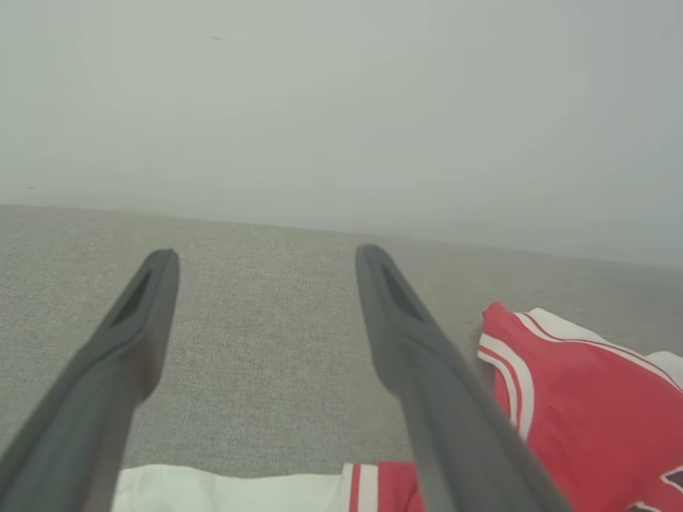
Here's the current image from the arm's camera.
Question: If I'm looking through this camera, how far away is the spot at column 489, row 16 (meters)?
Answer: 0.534

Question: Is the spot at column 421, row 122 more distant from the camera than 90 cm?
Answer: No

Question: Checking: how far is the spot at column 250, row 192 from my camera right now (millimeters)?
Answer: 625

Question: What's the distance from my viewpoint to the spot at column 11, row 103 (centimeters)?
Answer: 53.5

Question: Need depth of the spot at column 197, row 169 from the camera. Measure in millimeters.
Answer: 601

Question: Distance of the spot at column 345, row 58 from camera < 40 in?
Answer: Yes

